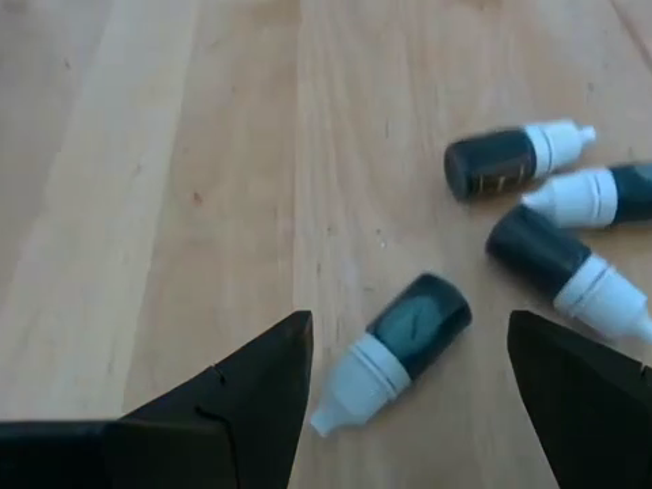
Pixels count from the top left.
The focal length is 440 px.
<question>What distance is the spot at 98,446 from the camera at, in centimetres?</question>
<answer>3.7 centimetres</answer>
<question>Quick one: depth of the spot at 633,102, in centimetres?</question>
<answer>15.5 centimetres</answer>
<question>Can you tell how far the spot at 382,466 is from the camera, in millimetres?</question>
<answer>107 millimetres</answer>
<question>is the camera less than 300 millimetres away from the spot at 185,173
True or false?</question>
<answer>True</answer>
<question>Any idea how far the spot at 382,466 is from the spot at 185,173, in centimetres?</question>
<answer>12.2 centimetres</answer>
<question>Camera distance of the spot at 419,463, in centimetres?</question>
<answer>10.6 centimetres</answer>
